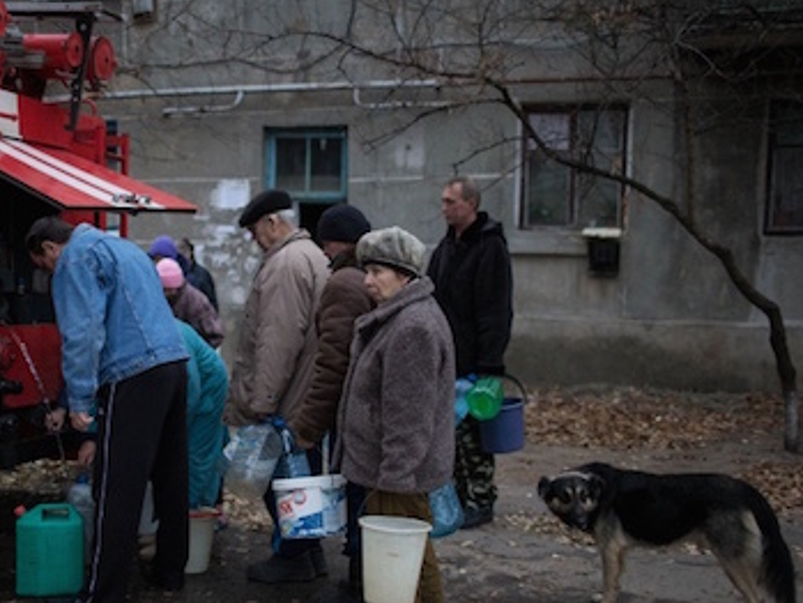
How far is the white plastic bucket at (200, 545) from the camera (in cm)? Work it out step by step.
Opposite edges: (204, 508), (198, 574)
True span ~ 36.3 cm
Span in the image = sqrt((204 - 198)**2 + (574 - 508)**2) = 66 px
Focal length ~ 1120 px
Depth = focal length * true span / span in the image = 1120 * 36.3 / 66 = 616.0 cm
